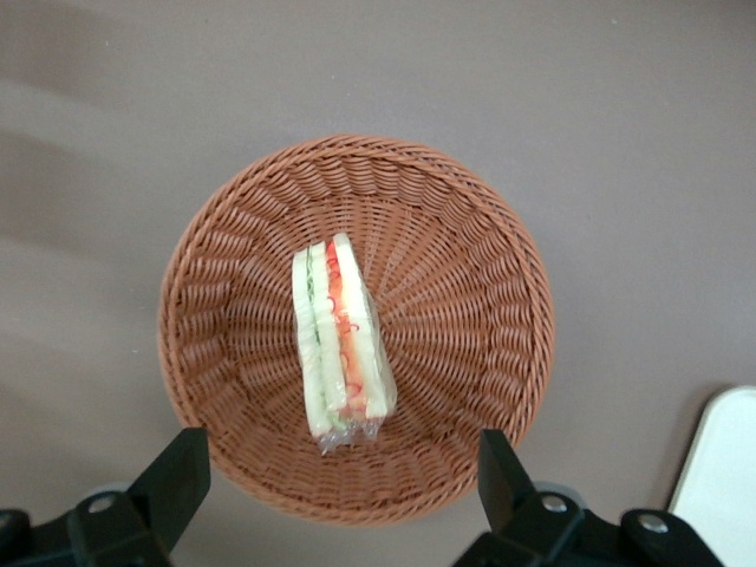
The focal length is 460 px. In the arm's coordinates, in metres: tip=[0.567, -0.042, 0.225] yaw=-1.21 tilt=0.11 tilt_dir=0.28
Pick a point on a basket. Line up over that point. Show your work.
Basket: at (453, 268)
Spot straight below the gripper: (358, 363)
Error right in the image: about 0.074 m
Error up in the image: about 0.058 m
Image right, in the arm's axes = (cos(yaw), sin(yaw)) = (cos(-1.21), sin(-1.21)) = (0.353, -0.936)
Image up, in the arm's axes = (-sin(yaw), cos(yaw)) = (0.936, 0.353)
Move = error right * image right + error up * image up = 0.074 * (0.353, -0.936) + 0.058 * (0.936, 0.353) = (0.080, -0.049) m
Goal = tip + move = (0.567, -0.042) + (0.080, -0.049) = (0.647, -0.091) m
Length of the move = sqrt(0.080^2 + (-0.049)^2) = 0.094 m
Lined up before the move (within 0.02 m)? 0.094 >= 0.02, so no
